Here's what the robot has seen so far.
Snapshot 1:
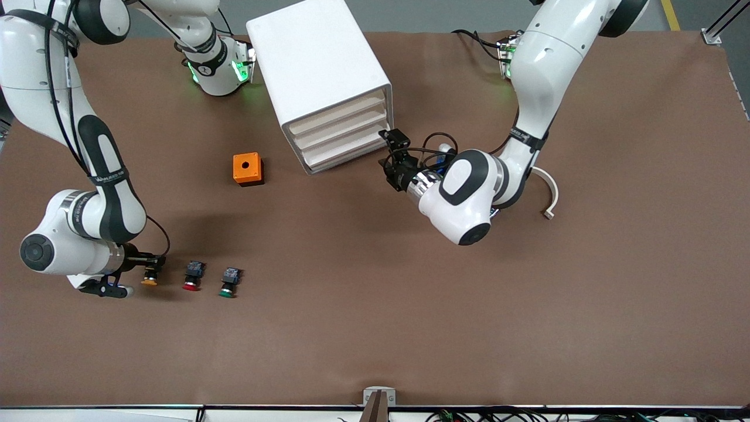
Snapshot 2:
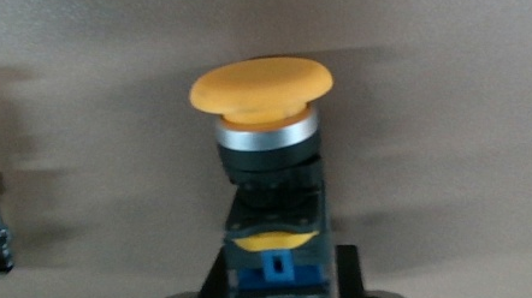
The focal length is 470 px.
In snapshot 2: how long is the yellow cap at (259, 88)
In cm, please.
4.0 cm
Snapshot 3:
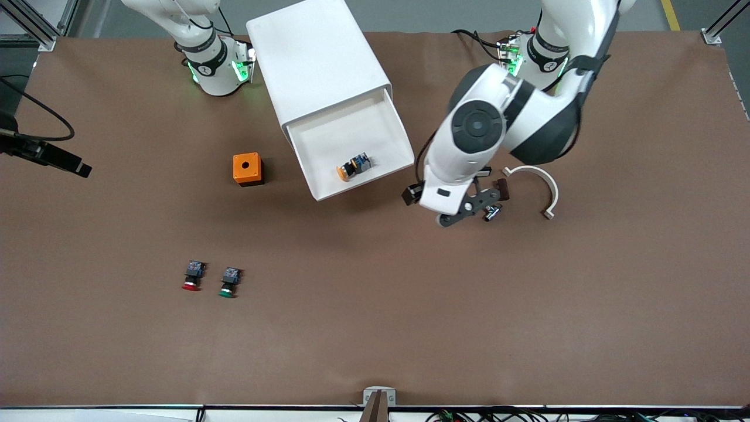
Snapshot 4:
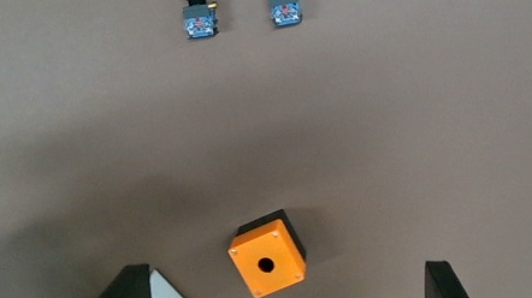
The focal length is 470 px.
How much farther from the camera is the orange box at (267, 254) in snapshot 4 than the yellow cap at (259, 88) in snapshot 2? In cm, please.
46.8 cm
